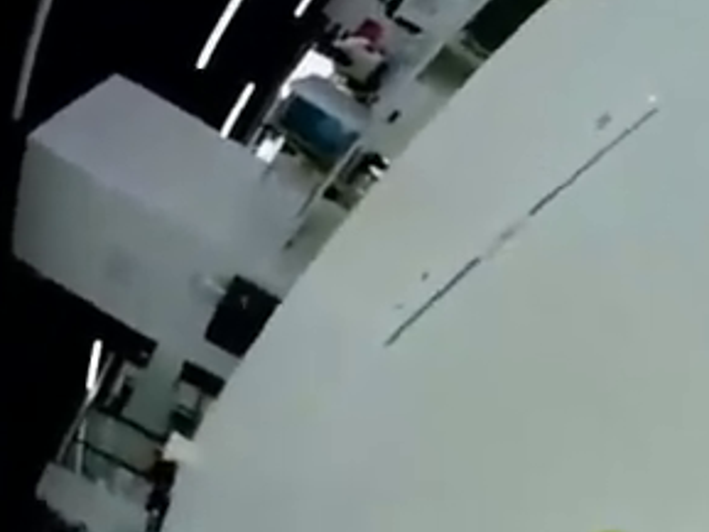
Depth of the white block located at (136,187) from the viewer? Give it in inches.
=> 114.6in
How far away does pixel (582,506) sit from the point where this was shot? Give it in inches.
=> 6.5in
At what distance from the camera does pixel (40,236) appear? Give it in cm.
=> 312.5cm
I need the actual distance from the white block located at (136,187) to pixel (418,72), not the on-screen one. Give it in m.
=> 1.745m
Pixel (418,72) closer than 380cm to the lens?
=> yes
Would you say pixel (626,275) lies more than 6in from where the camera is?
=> yes
